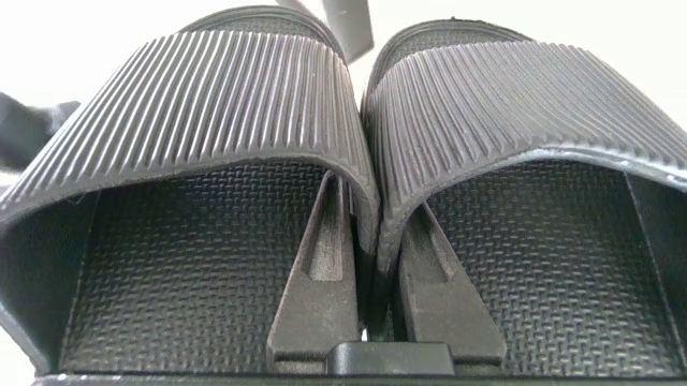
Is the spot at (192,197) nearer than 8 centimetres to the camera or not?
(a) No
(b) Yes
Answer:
a
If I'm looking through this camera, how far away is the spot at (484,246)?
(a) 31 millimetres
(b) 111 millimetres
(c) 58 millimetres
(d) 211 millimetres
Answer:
b
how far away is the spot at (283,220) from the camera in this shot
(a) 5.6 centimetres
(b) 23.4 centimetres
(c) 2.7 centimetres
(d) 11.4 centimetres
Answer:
d
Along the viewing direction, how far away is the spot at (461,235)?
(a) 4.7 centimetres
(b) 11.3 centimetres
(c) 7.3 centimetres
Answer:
b
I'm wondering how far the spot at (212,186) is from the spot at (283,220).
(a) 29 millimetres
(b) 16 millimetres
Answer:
a
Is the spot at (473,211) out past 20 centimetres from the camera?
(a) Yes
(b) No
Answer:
b
